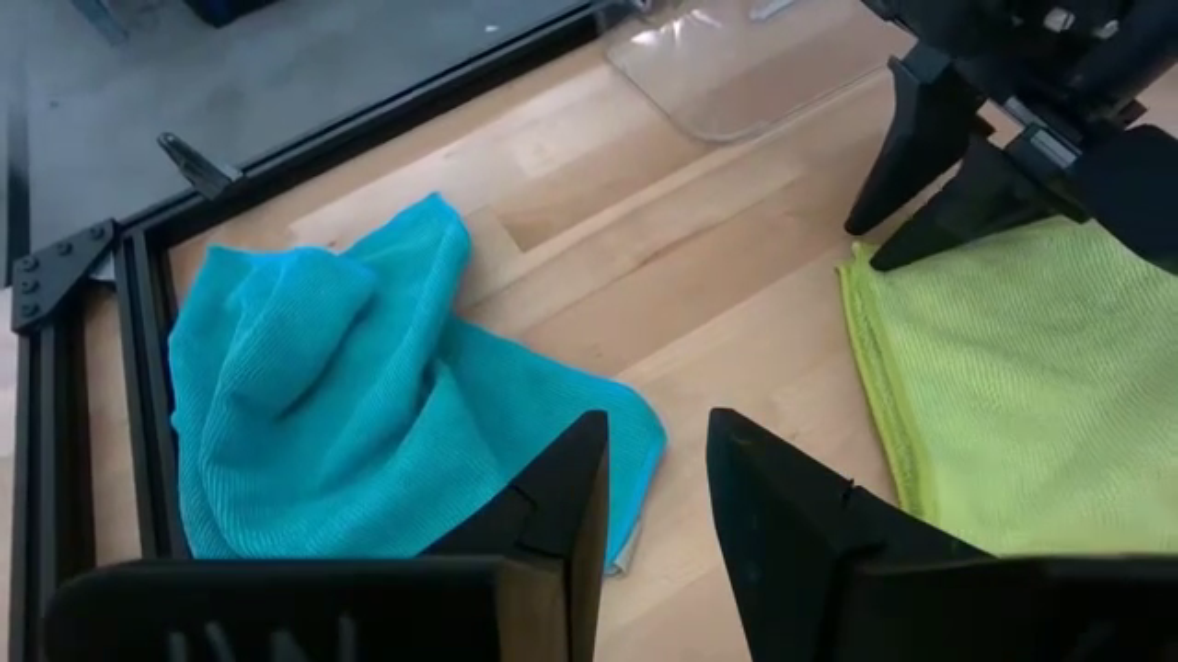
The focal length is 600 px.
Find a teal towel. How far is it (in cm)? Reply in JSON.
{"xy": [365, 414], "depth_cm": 27.1}
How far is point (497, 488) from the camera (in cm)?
24.0
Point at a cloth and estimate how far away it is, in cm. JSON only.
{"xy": [1016, 341], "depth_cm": 26.1}
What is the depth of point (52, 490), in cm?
27.9
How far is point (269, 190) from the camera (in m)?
0.389
